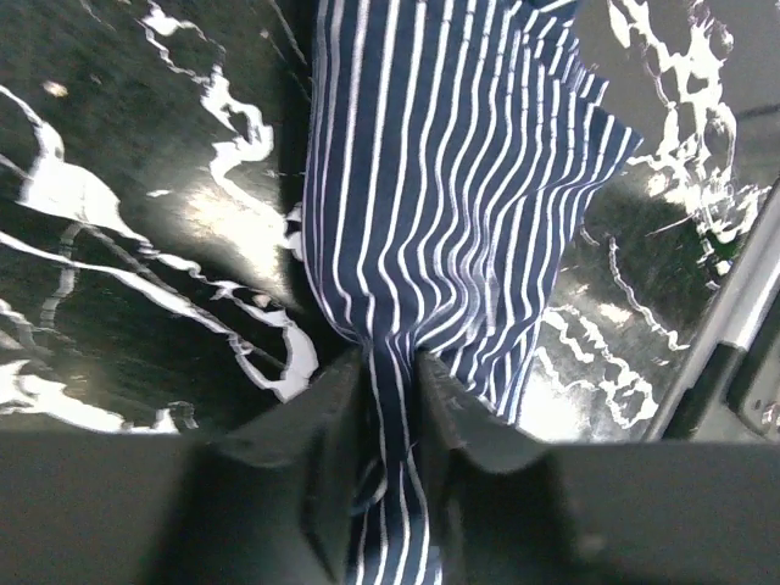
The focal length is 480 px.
How far sideways must you move the gripper to be aligned with the cloth at x=464, y=143?
=> Right by 2.3 cm
Along the line the hand is pointing, how far ahead of the fingertips does the cloth at x=464, y=143 lie?
=> 4.0 cm
